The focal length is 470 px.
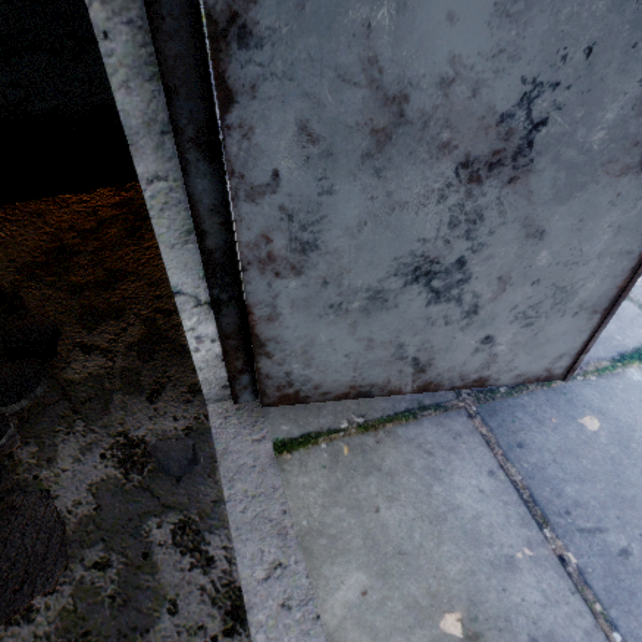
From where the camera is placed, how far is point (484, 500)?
1.61 m

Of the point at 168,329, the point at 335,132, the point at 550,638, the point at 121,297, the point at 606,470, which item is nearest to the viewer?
the point at 335,132

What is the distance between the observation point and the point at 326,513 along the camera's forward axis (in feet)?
5.10

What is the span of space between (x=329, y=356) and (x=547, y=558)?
3.08 feet

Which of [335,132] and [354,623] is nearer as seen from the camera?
[335,132]

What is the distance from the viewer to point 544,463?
5.64 ft

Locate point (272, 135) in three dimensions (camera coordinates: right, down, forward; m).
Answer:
(-0.11, -0.39, 1.06)

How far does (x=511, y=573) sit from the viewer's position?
1438 mm

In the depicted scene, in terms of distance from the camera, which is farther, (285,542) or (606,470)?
(606,470)

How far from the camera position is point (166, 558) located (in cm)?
133

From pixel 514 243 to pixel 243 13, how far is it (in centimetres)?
88

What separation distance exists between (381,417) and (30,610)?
133 centimetres

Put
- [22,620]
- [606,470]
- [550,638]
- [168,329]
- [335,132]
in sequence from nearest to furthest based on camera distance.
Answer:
[335,132] → [22,620] → [550,638] → [606,470] → [168,329]

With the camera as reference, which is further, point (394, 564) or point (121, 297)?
point (121, 297)

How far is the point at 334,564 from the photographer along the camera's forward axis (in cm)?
143

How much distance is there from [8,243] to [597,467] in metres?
2.95

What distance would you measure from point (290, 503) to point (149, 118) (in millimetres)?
1226

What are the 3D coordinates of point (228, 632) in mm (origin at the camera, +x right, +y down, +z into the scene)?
(-256, 868, 1198)

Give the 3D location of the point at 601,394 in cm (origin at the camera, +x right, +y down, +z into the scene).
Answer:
(110, 30, 195)

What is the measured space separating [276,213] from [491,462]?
119 cm

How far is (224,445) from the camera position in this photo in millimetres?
1623

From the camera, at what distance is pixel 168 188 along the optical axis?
1.15 m

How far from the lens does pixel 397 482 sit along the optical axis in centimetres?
165
